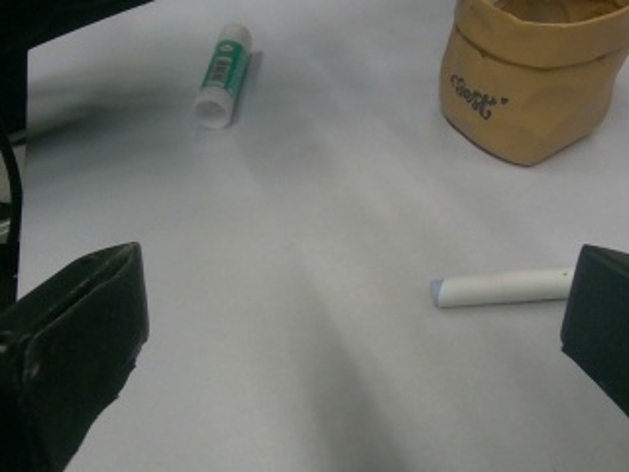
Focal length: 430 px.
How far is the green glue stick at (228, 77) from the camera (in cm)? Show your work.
True span: about 2.5 cm
Opposite edges: (206, 71), (242, 81)
Apparent span = sqrt((242 - 206)^2 + (81 - 71)^2) = 37 px
Depth = focal length * true span / apparent span = 430 * 2.5 / 37 = 29.1 cm
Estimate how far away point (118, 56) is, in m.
0.385
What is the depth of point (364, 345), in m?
0.179
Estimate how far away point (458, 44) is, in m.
0.207
